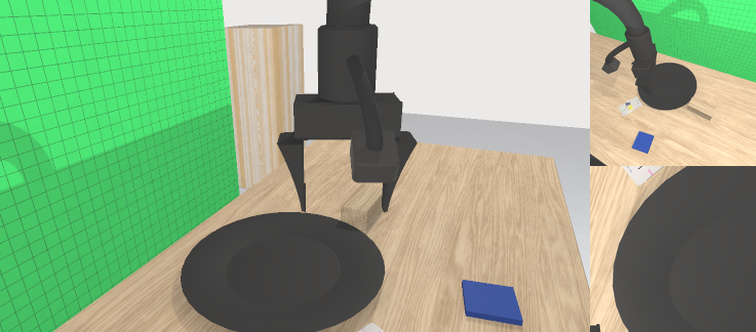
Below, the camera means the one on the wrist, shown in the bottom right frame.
If I drew a straight line from the plate at pixel (717, 252) to the spot at (742, 241), how long would it be (mm)? Return JSON.
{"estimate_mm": 26}

Quick one: depth of the spot at (752, 245) (mm)? Return JSON.
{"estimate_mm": 226}

Estimate the distance from the camera to the plate at pixel (717, 252). I need it in mm. Return JSON.
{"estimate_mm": 227}

